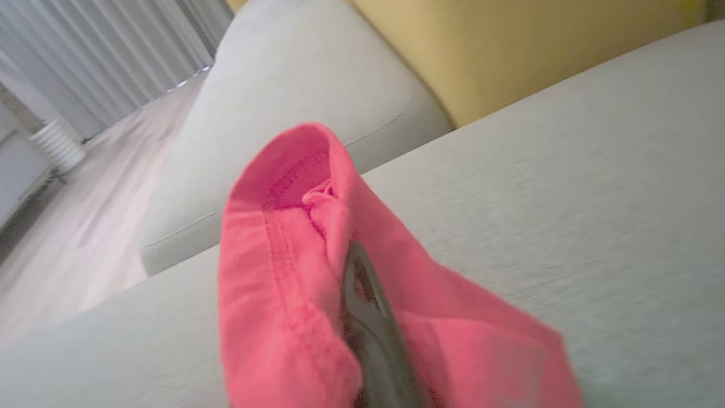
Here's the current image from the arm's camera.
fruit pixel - not in frame
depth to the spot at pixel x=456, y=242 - 276 mm
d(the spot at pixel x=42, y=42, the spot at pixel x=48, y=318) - 2992 mm
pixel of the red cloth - x=289, y=287
